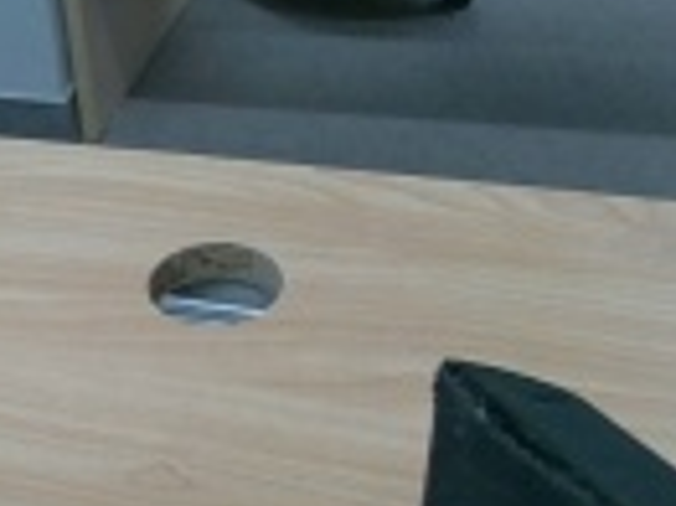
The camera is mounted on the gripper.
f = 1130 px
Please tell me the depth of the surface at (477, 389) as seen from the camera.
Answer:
9.8 cm, roughly.
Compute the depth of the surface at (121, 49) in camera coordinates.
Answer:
Around 167.3 cm.
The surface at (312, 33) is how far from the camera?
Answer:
186.7 cm or so.
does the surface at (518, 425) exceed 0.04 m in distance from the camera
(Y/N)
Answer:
Y
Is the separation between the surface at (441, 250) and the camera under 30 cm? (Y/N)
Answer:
N
